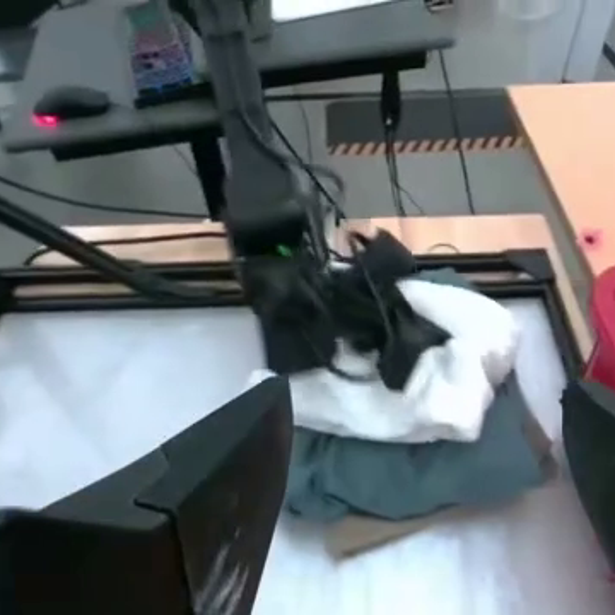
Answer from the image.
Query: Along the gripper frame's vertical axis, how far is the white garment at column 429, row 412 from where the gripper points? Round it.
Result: 21 centimeters down.
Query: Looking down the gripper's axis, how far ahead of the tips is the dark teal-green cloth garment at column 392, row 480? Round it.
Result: Approx. 33 centimeters.
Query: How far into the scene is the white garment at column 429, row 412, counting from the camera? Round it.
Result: About 50 centimeters.
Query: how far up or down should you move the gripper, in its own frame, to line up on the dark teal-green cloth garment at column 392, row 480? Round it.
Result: 28 centimeters down.
